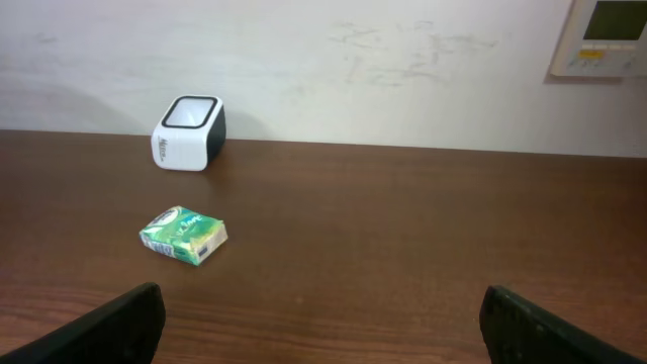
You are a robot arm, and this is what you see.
[request] how big is the green-and-white Kleenex tissue pack lengthwise
Round it.
[reply] 8 cm.
[request] Estimate the green-and-white Kleenex tissue pack's real width, not how big it looks in the image. Round it.
[reply] 6 cm.
